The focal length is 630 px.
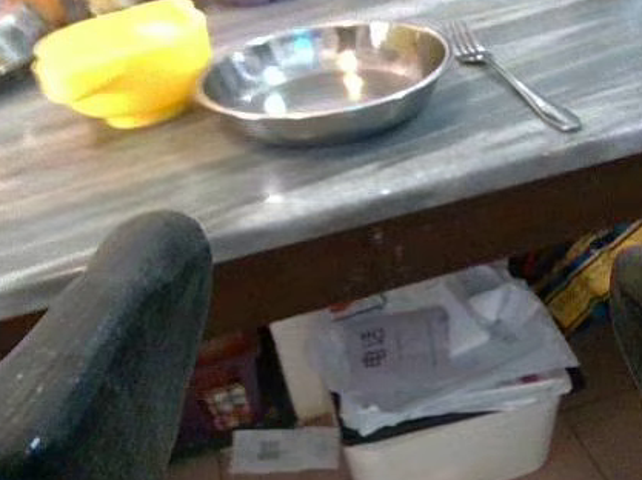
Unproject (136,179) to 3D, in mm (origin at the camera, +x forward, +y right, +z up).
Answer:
(363, -104, 35)

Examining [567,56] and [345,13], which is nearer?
[567,56]

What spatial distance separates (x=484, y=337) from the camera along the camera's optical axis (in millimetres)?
793

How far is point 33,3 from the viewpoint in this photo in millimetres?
602

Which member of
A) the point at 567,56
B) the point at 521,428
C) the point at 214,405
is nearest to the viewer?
the point at 567,56

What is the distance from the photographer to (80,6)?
618mm

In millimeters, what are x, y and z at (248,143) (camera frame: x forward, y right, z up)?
(374, -42, 57)

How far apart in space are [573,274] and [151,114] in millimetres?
701

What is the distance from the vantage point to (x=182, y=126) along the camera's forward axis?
1.328 ft

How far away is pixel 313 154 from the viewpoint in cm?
35.4

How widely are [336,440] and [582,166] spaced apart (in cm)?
78.3

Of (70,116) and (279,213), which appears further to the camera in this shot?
(70,116)

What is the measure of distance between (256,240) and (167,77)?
0.465ft

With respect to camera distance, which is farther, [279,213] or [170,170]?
[170,170]

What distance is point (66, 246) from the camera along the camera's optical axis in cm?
31.6

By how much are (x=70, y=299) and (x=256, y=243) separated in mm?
238

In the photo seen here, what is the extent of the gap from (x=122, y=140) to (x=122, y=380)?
0.360 meters

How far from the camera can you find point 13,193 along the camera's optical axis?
14.64 inches

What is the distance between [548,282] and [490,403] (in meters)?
0.263

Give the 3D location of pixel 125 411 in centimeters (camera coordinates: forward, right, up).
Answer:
(7.0, -2.1, -1.8)

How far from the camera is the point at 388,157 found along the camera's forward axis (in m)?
0.341

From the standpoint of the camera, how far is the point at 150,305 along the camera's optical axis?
0.248ft

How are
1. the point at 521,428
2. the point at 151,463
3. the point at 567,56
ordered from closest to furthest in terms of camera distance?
the point at 151,463 < the point at 567,56 < the point at 521,428
